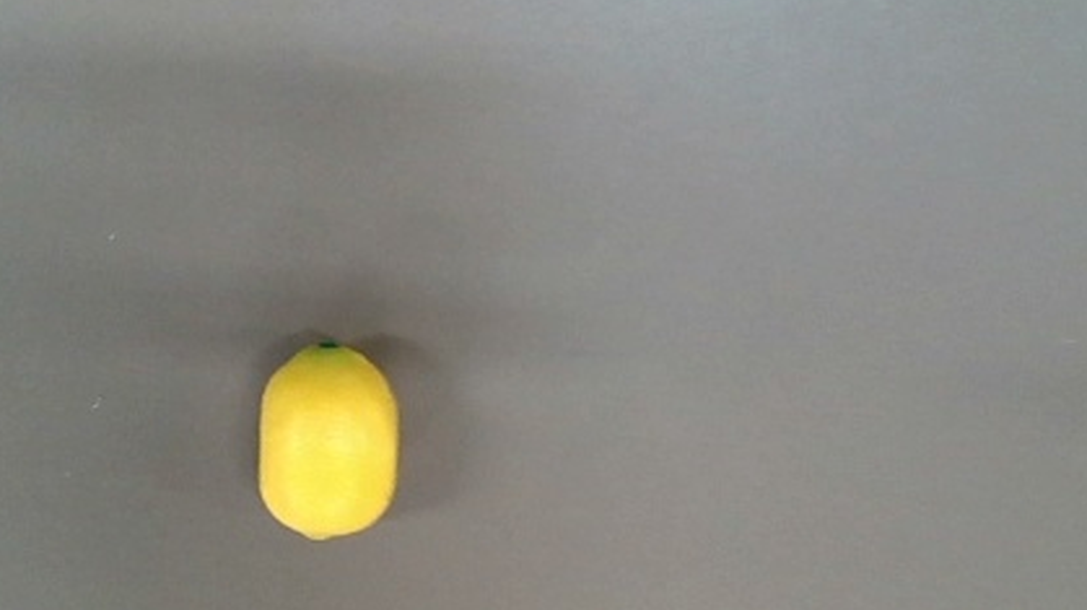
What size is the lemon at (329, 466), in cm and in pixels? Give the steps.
Physical size ≈ 8.2 cm
Edge pixels: (329, 343), (329, 536)
Size in pixels = 536 − 343 = 193 px
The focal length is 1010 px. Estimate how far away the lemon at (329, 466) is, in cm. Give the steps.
Distance from the camera = focal length × physical size / size in pixels = 1010 × 8.2 / 193 = 42.9 cm
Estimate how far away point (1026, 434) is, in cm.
47.7
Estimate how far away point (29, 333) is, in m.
0.46
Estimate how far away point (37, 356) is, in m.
0.46
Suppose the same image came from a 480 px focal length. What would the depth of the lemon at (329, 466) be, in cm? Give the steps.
Distance from the camera = focal length × physical size / size in pixels = 480 × 8.2 / 193 = 20.4 cm
